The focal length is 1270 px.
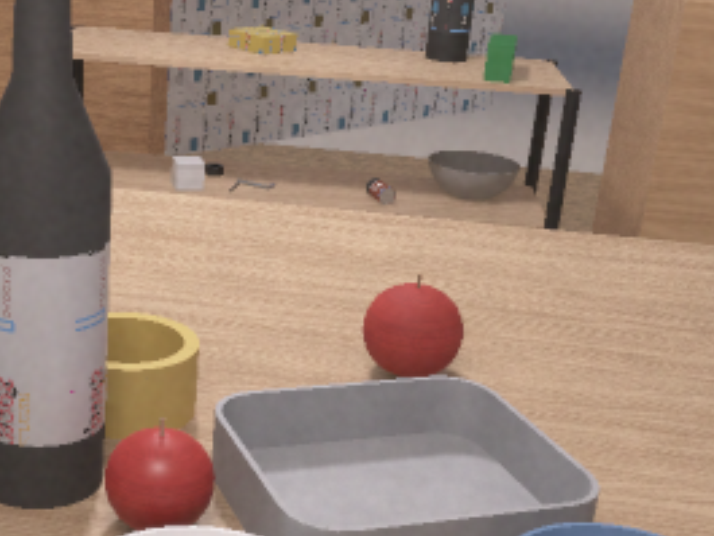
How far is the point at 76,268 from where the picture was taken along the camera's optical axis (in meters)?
0.656

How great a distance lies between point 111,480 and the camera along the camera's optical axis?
0.666m

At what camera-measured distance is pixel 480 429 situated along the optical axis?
0.822 m

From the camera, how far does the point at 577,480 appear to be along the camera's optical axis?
0.727 m

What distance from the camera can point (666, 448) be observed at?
85.8 centimetres

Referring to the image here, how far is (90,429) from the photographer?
69.8 cm

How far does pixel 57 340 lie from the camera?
66.4 centimetres

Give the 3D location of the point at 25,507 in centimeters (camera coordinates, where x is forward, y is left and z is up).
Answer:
(69.3, 18.5, -13.5)

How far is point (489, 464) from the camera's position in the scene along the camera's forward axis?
80.2 cm

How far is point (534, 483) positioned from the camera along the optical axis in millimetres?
768
